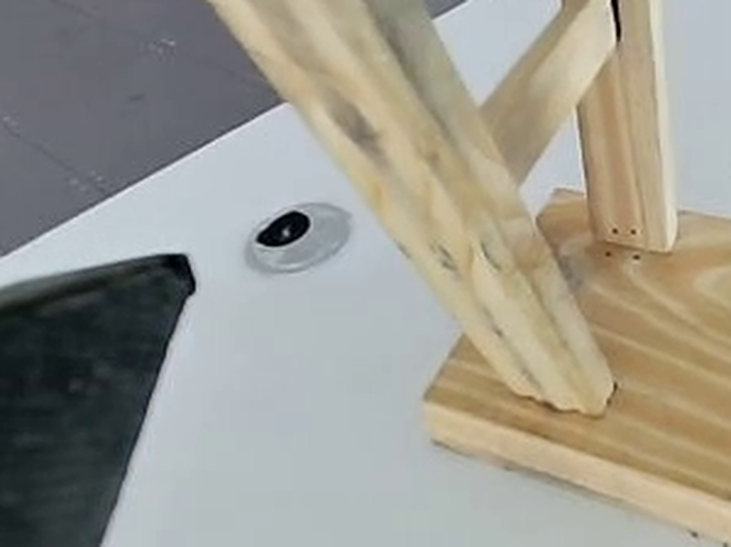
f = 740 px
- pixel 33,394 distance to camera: 3 inches
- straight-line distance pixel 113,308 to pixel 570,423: 7 inches
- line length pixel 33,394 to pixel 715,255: 10 inches
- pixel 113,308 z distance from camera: 3 inches
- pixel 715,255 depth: 11 inches
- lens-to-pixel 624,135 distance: 10 inches
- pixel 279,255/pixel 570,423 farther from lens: Pixel 279,255
